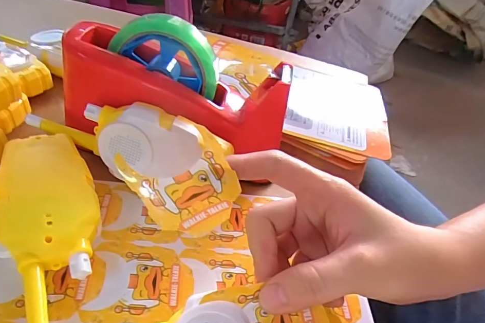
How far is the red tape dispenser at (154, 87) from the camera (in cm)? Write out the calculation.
Edge pixels: (63, 69), (286, 109)
True span ≈ 19.6 cm
Apparent span = sqrt((286 - 63)^2 + (109 - 69)^2) = 227 px
Focal length ≈ 350 px
Depth = focal length * true span / apparent span = 350 * 19.6 / 227 = 30.2 cm
